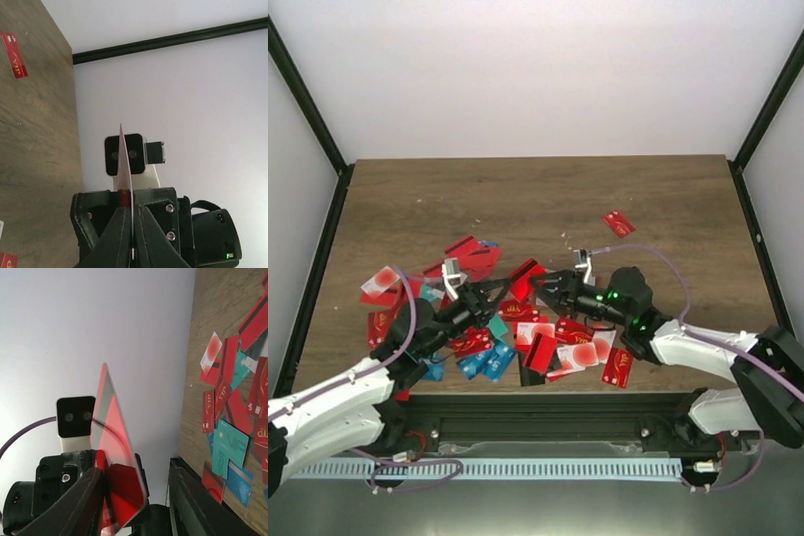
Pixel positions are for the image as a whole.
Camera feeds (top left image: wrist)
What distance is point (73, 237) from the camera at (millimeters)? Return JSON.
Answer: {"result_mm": 574}
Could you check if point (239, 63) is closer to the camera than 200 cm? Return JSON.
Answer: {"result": true}
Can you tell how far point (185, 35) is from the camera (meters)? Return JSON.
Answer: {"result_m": 0.851}
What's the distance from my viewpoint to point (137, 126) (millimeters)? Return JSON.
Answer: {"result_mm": 809}
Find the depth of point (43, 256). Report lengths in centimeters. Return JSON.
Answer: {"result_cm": 42.4}
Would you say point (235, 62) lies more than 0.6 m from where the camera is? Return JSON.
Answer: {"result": true}
